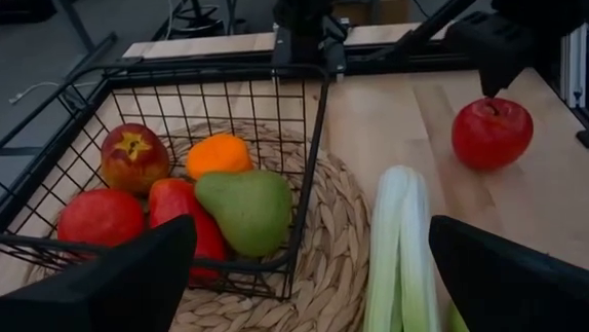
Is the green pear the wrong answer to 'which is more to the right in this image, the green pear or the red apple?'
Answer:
yes
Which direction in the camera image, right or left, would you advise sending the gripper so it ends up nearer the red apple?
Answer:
right
